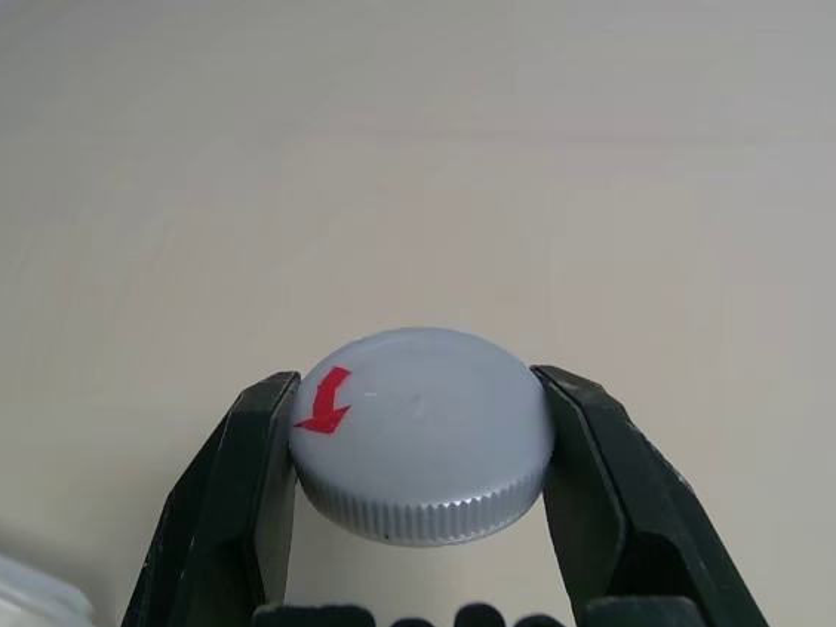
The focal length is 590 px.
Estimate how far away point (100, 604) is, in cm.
21.5
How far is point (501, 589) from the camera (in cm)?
20.3
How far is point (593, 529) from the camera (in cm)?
8.9
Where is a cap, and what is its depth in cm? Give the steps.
Pixel: (424, 433)
Opposite edges: (291, 437), (552, 437)
Size in pixels = 552 - 291 = 261 px
Actual size ≈ 4.8 cm
Depth = focal length × actual size / size in pixels = 590 × 4.8 / 261 = 10.9 cm
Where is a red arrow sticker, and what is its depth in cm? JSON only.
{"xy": [325, 414], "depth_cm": 10.9}
